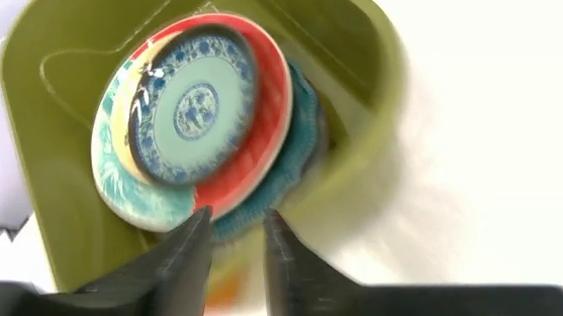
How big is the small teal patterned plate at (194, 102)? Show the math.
Actual span ≈ 14.9 cm
Edges: (166, 182), (223, 25)
Span in pixels = √((223 − 166)² + (182 − 25)²) = 167 px
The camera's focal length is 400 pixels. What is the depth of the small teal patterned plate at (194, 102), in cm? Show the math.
Depth = focal length × actual span / span in pixels = 400 × 14.9 / 167 = 35.7 cm
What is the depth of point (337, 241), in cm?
35.9
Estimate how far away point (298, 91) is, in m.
0.351
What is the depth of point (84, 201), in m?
0.351
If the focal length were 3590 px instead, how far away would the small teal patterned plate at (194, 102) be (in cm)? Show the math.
Depth = focal length × actual span / span in pixels = 3590 × 14.9 / 167 = 320.3 cm
